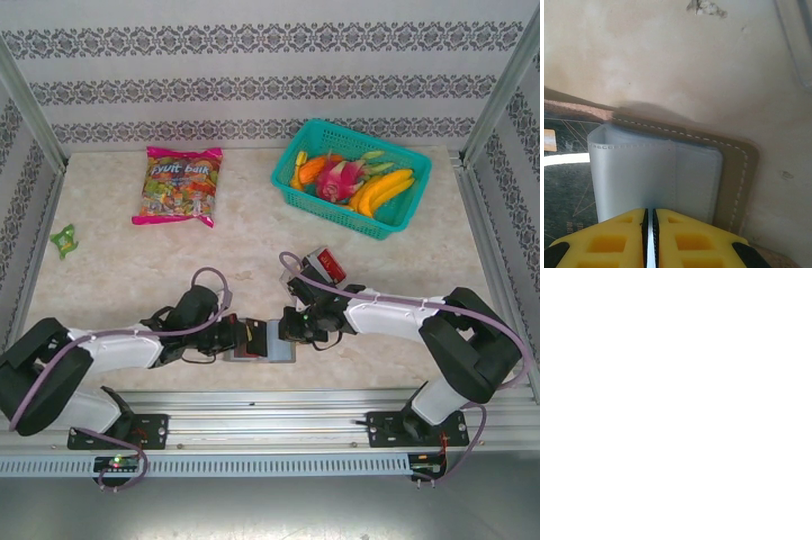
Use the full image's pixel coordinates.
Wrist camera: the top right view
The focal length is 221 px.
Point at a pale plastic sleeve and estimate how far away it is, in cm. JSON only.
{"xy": [634, 174], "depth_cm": 9.1}
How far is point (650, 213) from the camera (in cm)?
9.5
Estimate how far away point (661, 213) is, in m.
0.08
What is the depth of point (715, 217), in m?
0.09
